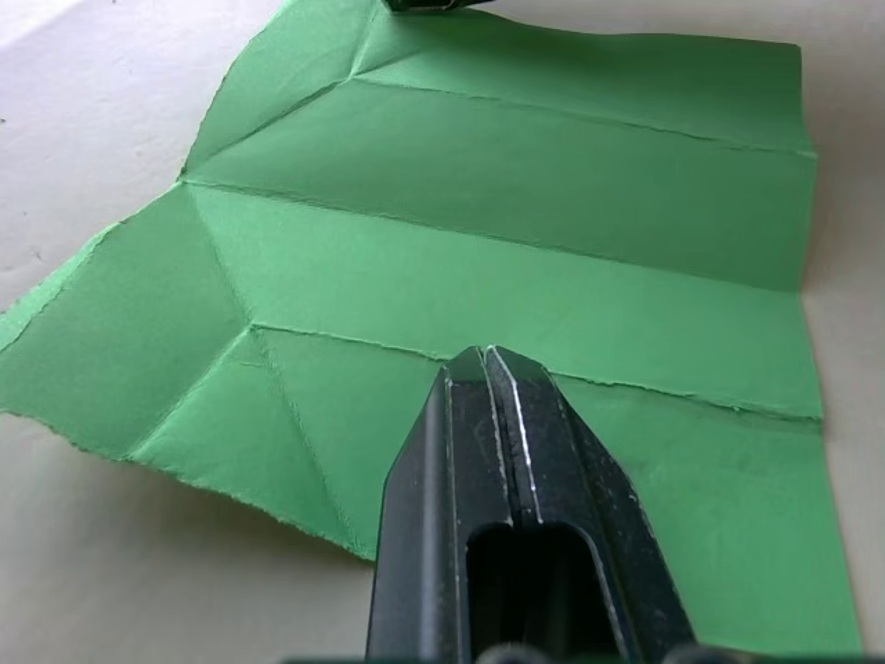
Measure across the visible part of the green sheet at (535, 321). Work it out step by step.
Real size ≈ 14.6 cm
Edges: (60, 271), (809, 351)
Apparent size = √((809 − 60)² + (351 − 271)²) = 753 px
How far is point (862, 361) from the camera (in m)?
0.10
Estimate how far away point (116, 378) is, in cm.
9.1
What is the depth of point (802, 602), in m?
0.08
